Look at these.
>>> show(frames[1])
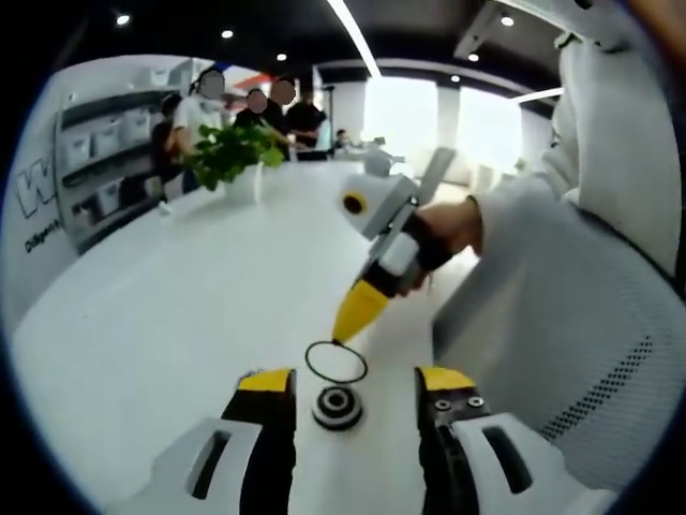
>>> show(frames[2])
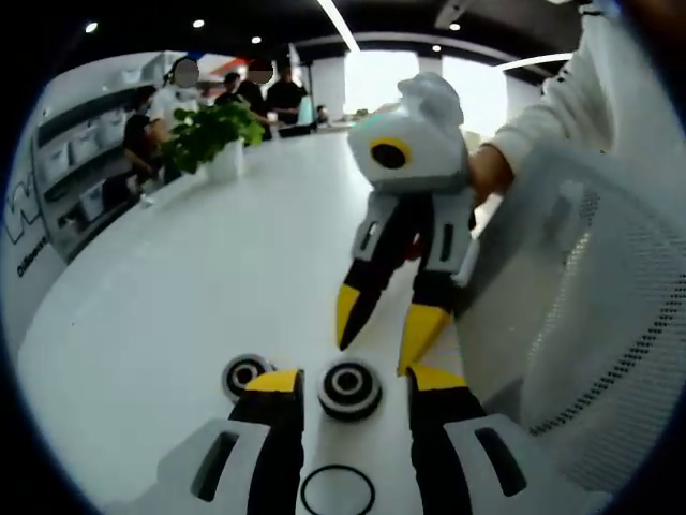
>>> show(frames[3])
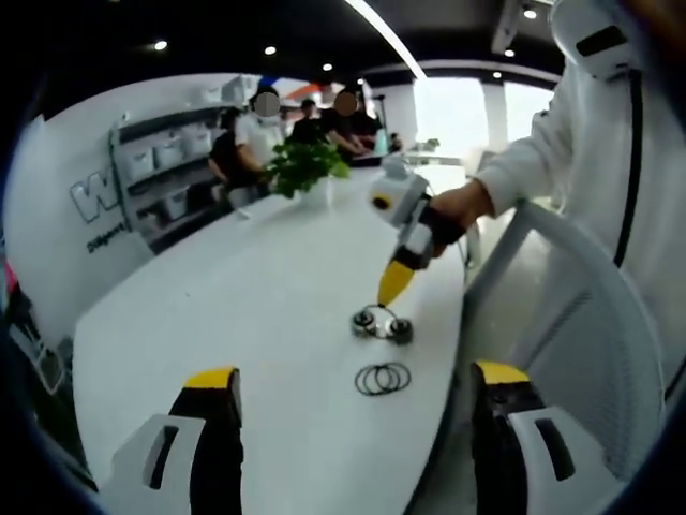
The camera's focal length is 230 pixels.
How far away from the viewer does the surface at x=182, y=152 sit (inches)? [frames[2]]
about 20.2 inches

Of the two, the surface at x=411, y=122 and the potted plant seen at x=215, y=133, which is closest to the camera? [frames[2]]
the surface at x=411, y=122

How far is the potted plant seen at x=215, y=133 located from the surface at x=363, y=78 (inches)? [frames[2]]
about 195.0 inches

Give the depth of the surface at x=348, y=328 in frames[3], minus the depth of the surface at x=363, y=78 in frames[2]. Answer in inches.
-135.8 inches

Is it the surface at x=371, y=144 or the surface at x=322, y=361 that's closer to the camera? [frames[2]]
the surface at x=371, y=144

